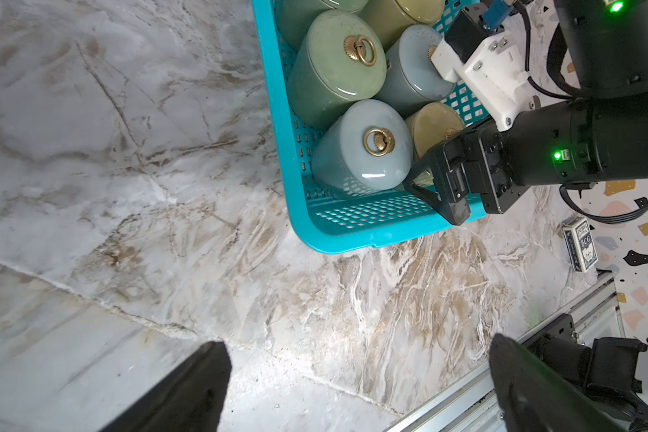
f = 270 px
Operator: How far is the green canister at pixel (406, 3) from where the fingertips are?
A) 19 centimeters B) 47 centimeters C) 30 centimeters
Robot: C
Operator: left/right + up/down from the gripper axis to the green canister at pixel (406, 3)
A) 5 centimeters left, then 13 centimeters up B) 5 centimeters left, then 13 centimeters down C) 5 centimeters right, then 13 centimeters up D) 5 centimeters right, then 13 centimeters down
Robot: C
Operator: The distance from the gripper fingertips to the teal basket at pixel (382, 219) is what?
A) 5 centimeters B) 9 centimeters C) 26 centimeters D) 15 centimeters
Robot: D
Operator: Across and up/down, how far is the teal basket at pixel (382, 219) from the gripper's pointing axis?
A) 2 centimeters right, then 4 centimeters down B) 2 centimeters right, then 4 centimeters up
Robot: A
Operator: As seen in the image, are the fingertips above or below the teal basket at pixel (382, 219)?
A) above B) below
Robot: B
